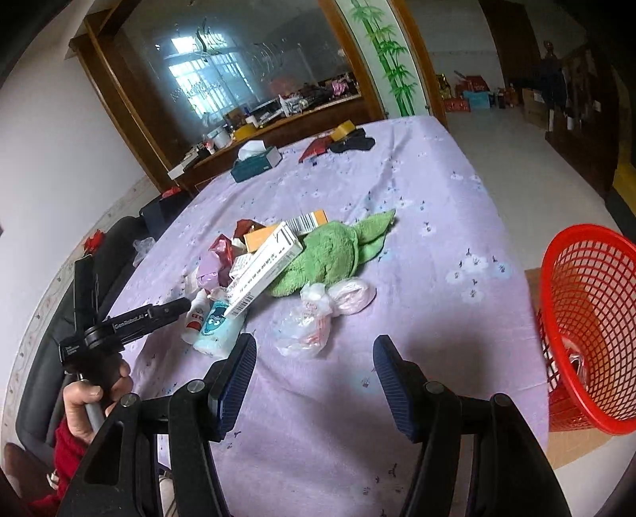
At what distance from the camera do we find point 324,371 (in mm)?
194

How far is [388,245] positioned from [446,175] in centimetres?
17.1

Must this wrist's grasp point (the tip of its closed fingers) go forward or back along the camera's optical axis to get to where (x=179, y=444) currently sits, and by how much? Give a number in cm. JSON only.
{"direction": "back", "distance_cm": 8.2}

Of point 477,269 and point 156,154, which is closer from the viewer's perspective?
point 477,269

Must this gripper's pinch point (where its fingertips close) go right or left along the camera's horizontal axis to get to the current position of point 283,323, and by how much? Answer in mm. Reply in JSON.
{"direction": "left", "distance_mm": 27}

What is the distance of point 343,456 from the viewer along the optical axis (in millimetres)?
135

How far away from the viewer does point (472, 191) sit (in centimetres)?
26.4

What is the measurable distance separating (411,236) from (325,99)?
85.2 centimetres

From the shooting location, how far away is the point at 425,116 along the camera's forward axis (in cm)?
55.2

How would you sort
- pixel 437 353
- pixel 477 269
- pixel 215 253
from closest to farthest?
pixel 437 353
pixel 477 269
pixel 215 253

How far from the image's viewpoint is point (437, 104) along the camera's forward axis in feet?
2.219

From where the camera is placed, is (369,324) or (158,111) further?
(158,111)

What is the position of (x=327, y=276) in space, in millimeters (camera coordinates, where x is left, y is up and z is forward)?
(-13, -1, 227)

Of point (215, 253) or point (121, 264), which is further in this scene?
point (121, 264)

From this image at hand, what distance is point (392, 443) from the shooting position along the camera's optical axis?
0.129 m

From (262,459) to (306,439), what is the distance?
43 millimetres

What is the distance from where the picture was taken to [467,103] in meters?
2.422

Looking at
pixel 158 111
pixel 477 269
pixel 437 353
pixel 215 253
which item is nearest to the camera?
pixel 437 353

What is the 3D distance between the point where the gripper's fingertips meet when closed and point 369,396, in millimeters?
74

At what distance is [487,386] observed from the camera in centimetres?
12.3

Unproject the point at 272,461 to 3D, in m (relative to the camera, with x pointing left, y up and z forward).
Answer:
(0.032, -0.147, 0.149)

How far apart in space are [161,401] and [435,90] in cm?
105.9

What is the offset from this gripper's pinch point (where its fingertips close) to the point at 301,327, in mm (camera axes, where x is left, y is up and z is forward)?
(11, -6, 68)

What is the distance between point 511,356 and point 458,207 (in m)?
0.194

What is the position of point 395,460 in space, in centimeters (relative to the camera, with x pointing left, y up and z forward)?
(-5.3, -12.0, 11.8)

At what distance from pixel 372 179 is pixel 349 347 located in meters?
0.303

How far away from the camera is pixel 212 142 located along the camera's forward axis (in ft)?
3.458
